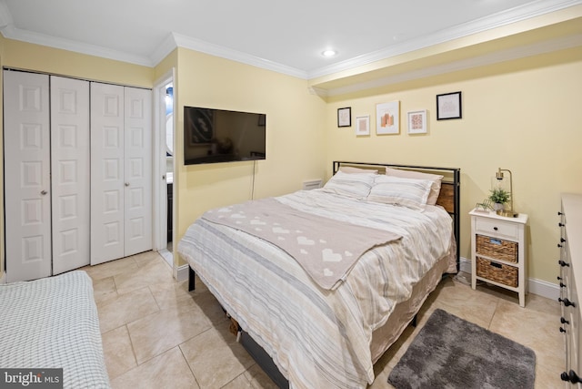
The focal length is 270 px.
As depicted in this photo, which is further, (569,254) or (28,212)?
(28,212)

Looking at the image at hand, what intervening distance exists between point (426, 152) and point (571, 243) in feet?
7.36

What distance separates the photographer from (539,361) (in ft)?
5.88

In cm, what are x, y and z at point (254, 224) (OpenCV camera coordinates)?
(-30, 24, 215)

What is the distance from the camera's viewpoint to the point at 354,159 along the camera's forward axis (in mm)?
4035

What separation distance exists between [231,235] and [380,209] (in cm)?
148

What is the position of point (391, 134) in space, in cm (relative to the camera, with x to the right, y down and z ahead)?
(134, -80, 356)

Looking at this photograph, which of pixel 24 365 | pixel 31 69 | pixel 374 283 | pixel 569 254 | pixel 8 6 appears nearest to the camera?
pixel 24 365

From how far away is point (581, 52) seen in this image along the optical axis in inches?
90.0

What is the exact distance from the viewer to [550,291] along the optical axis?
252 cm

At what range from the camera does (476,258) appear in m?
2.66

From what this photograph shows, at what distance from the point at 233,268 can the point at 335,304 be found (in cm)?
86

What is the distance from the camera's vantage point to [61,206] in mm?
2992

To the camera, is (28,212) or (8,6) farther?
(28,212)

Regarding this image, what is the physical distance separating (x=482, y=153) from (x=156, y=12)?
3447mm

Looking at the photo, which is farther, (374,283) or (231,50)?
(231,50)

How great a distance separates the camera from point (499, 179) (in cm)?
267

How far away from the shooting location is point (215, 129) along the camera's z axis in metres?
3.04

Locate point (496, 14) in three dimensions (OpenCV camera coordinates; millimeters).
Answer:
(1755, -1534, 2270)

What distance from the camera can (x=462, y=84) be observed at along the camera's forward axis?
2.94m

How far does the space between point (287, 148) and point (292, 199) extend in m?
1.06

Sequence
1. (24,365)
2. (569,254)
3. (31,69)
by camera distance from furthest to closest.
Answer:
(31,69), (569,254), (24,365)

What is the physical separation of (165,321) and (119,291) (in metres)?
0.80
